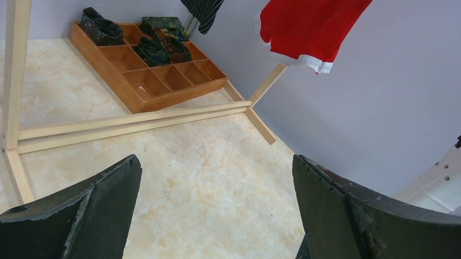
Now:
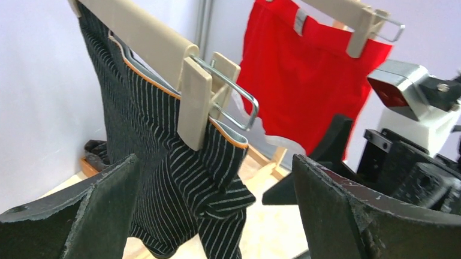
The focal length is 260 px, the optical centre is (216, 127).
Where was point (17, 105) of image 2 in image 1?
out of view
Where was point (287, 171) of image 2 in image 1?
[256, 115]
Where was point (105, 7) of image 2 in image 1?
out of view
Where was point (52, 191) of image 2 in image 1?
[33, 41]
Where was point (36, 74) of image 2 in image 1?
out of view
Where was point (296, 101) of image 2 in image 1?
[304, 22]
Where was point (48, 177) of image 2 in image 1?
[35, 23]
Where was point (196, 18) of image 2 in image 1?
out of view
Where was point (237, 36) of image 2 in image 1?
out of view
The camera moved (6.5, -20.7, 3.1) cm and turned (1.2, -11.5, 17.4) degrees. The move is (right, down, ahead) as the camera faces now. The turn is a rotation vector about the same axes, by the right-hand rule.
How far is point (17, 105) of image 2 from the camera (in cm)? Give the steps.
Same point in image 1: out of view, so can't triangulate
Depth by eye: about 44.7 cm
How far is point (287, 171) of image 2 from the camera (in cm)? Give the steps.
Same point in image 1: (256, 115)
Lens distortion: small
With the camera's turn undone = (256, 115) rotated by (-1.2, 11.5, -17.4) degrees = (306, 100)
Parallax in y = 100 - 171 = -71 px
Pixels from centre = 100 - 127 = -27 px
Depth = (focal length * move down - pixels from centre * move ahead) / parallax = (260 * (-20.7) - (-27) * 3.1) / (-71) = (-5382 - (-83.7)) / (-71) = -5298.3 / (-71) = 74.6 cm
